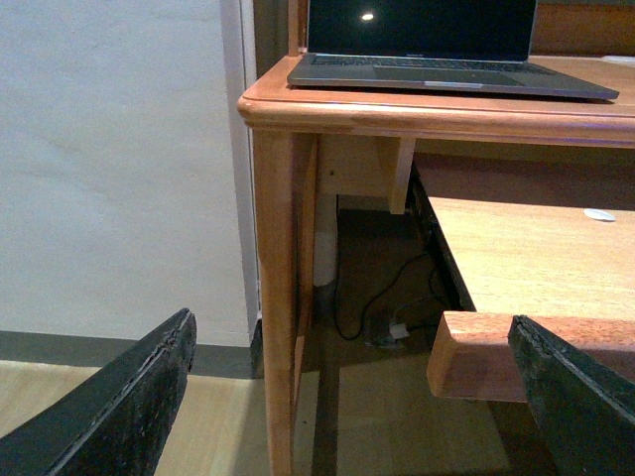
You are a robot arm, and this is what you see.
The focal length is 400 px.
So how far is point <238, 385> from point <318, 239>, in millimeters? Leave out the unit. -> 404
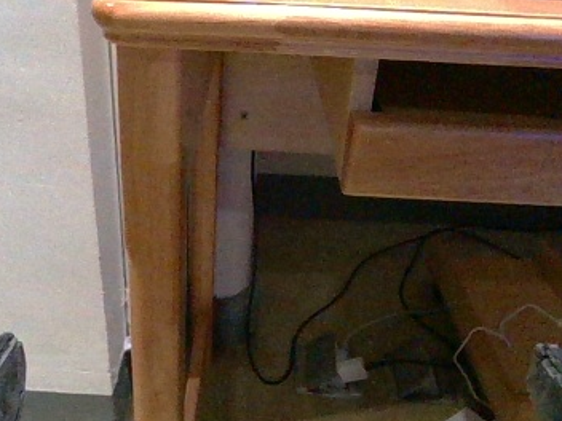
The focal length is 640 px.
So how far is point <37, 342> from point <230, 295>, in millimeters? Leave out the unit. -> 350
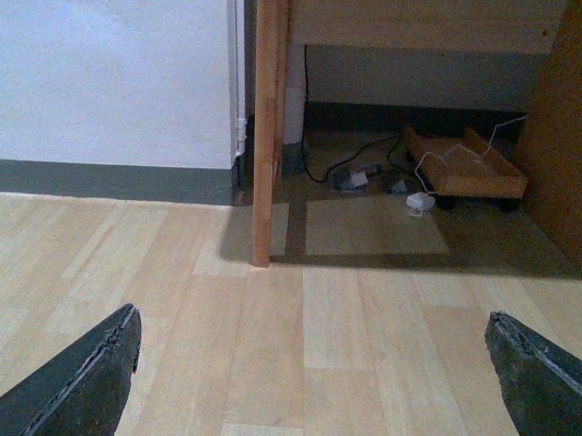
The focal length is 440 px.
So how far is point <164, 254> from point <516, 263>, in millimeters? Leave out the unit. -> 827
